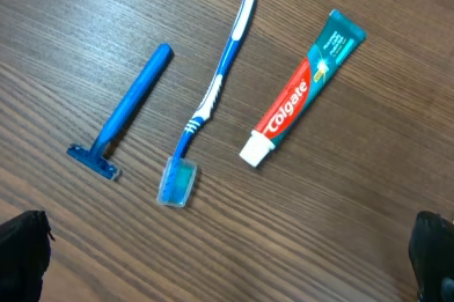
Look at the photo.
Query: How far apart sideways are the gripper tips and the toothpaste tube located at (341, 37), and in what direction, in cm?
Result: right 8.9 cm
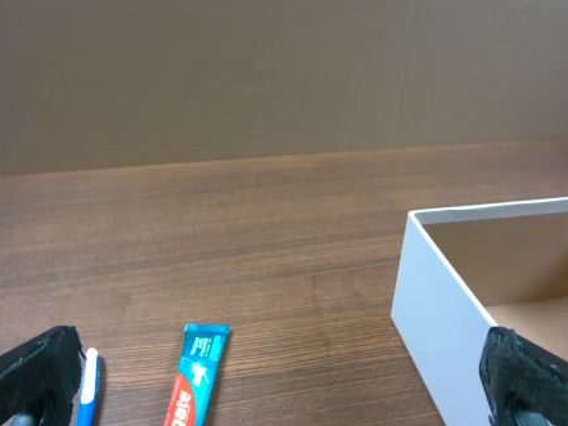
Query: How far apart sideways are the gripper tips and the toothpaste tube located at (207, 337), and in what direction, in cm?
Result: left 5.7 cm
